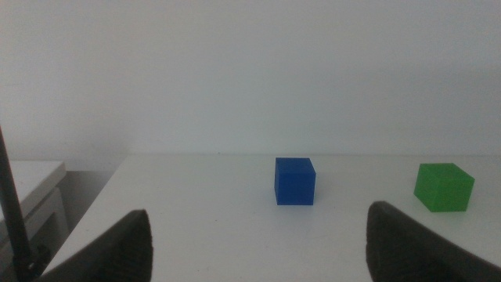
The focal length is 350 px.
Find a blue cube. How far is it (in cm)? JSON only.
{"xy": [294, 171], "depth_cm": 48.4}
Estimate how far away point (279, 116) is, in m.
0.634
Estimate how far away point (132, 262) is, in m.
0.101
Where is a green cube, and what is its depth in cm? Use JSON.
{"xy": [444, 183], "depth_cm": 46.7}
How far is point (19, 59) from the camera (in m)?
0.596
